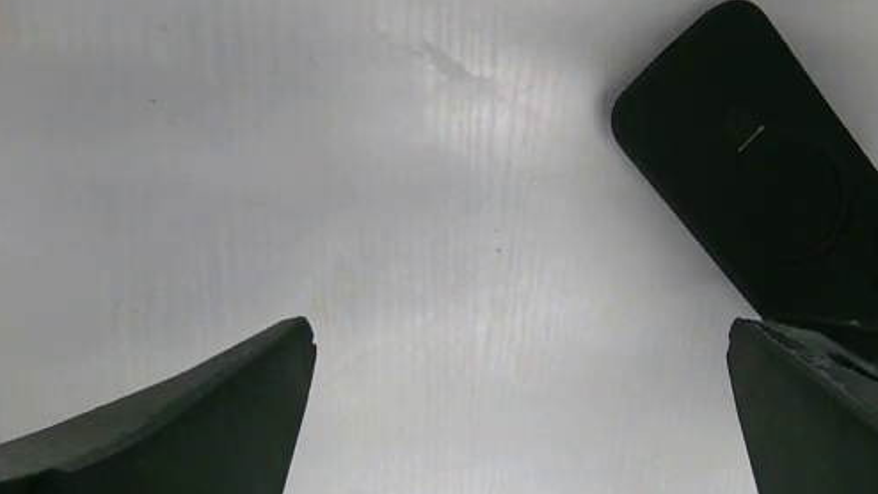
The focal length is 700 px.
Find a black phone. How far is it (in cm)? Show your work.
Position in the image: (726, 125)
Endpoints: (704, 247), (847, 131)
Apparent size = √((847 − 704)² + (247 − 131)²) = 184 px
Actual size ≈ 7.3 cm
Distance = focal length × actual size / apparent size = 700 × 7.3 / 184 = 27.8 cm
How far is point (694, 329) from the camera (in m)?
0.306
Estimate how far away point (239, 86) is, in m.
0.225
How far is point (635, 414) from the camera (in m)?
0.310
